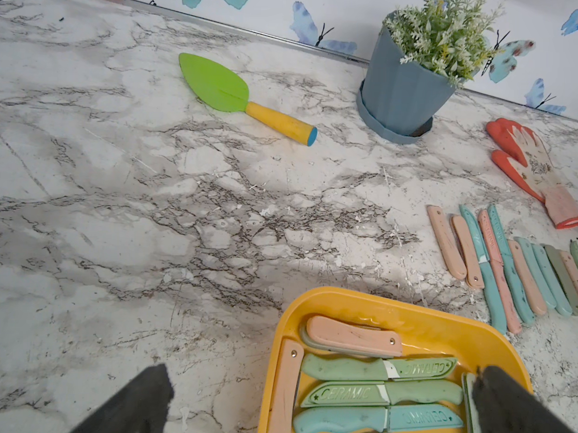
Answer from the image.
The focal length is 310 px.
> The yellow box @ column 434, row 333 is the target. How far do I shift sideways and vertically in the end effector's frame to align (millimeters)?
117mm right; 161mm down
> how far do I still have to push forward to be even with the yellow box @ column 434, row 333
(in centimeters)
around 16cm
